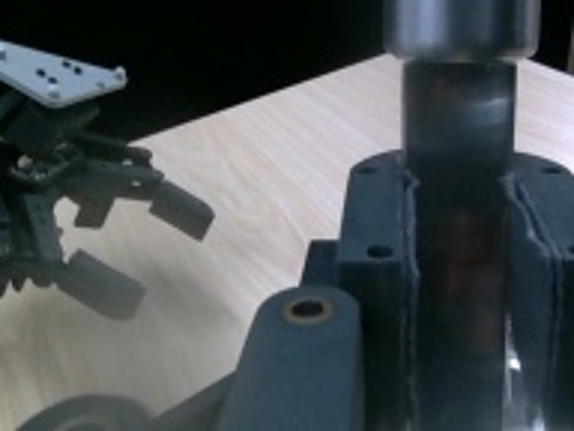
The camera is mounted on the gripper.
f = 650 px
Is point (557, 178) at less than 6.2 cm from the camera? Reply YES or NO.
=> NO
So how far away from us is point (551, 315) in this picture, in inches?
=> About 2.9 in from the camera.
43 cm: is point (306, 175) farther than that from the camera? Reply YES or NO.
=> YES
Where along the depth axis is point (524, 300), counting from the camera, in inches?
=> The camera is 3.3 in from point (524, 300).
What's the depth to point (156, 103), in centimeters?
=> Estimated at 106.3 cm.
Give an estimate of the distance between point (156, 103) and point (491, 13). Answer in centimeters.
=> Around 101.7 cm.
